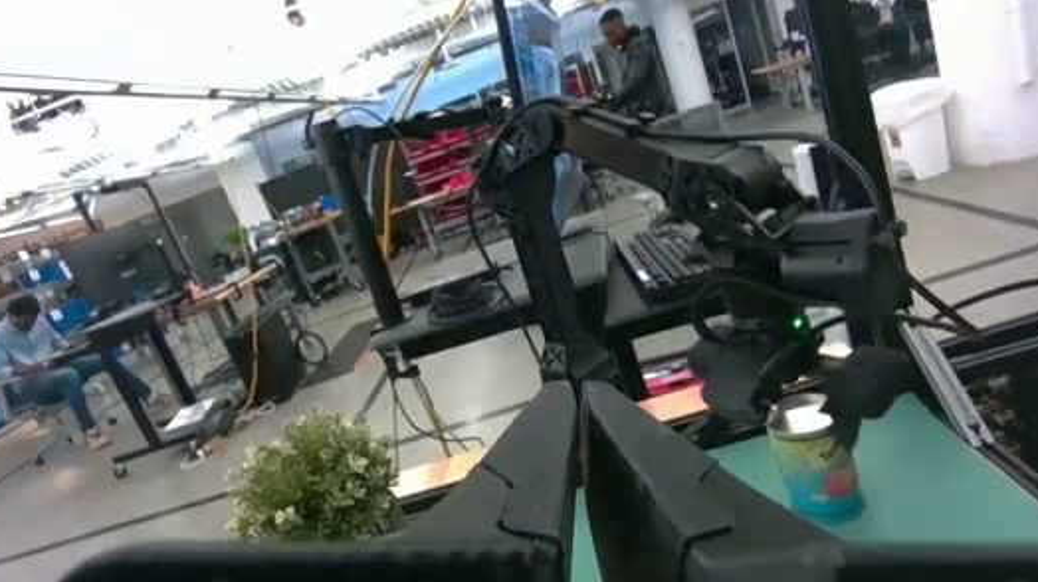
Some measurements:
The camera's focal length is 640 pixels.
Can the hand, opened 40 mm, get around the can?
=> no
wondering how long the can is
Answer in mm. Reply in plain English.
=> I'd put the can at 108 mm.
